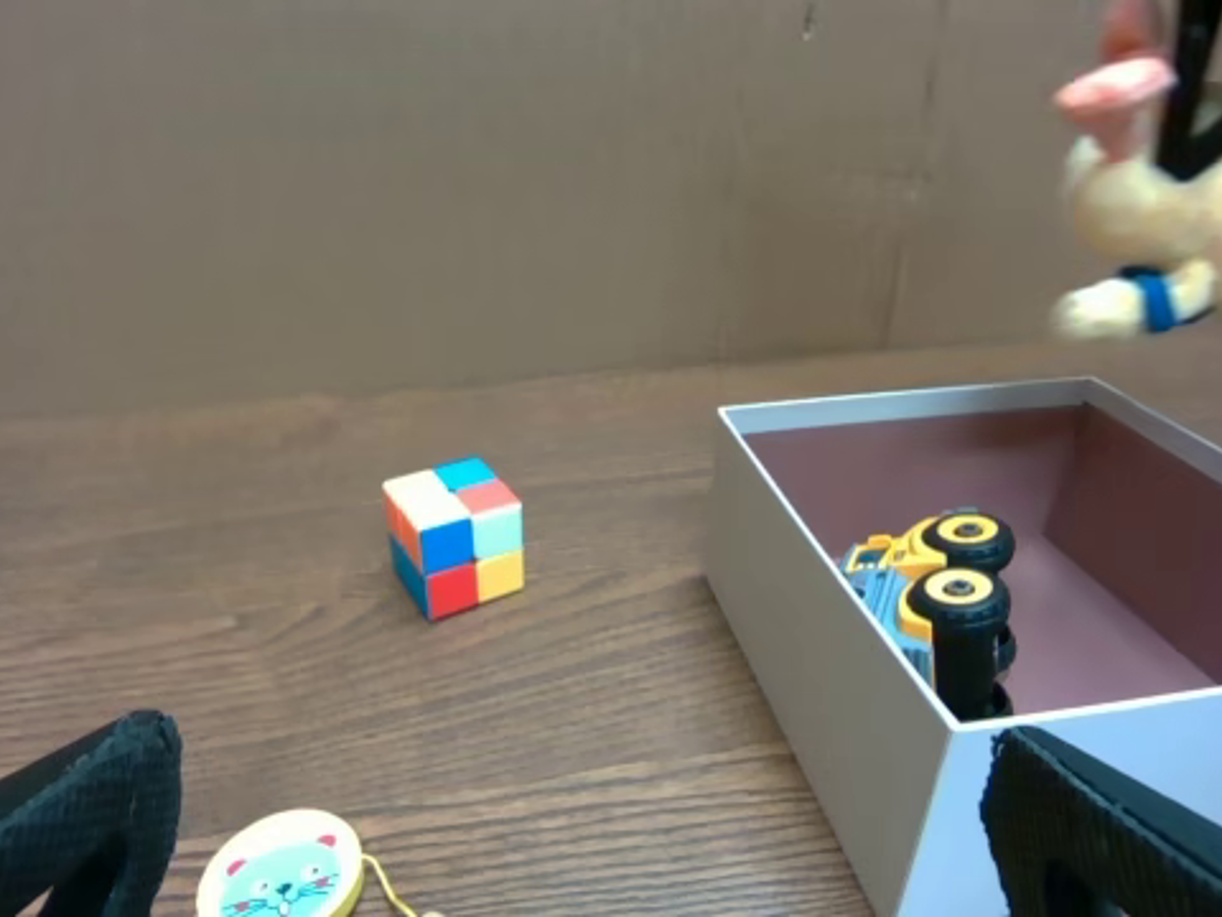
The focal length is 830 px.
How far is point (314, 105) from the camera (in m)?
0.508
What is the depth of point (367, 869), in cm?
26.9
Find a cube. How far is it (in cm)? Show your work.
Pixel: (451, 505)
Endpoints: (438, 468), (477, 605)
Apparent span = √((477 - 438)² + (605 - 468)²) = 142 px
Actual span ≈ 6.7 cm
Depth = focal length × actual span / apparent span = 830 × 6.7 / 142 = 39.2 cm
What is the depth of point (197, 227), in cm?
52.9
